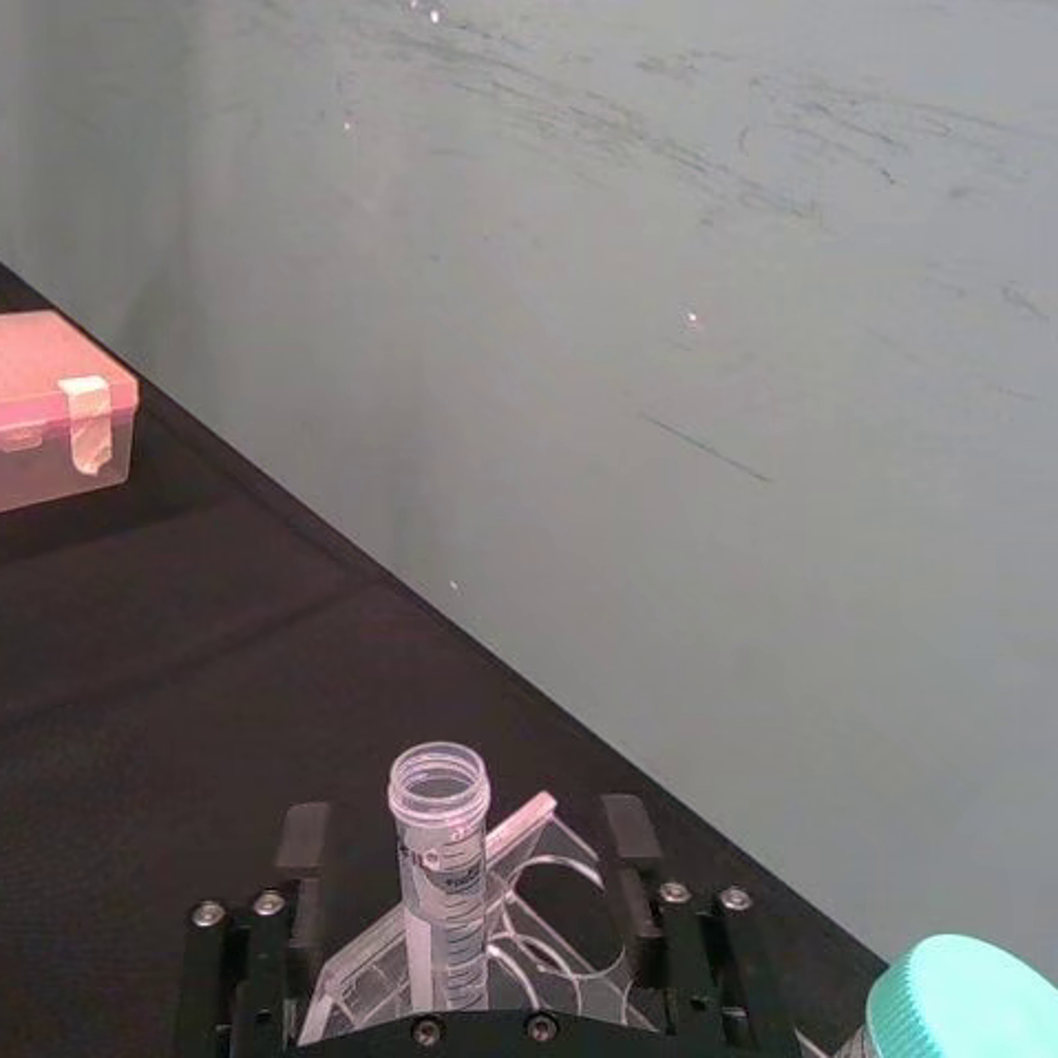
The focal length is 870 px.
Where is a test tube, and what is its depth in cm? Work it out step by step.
Position in the image: (438, 794)
Edges: (400, 876), (484, 876)
Apparent size = 484 − 400 = 84 px
Actual size ≈ 1.5 cm
Distance = focal length × actual size / apparent size = 870 × 1.5 / 84 = 15.5 cm
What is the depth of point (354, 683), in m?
0.345
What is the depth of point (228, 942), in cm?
12.8
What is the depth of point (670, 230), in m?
0.633
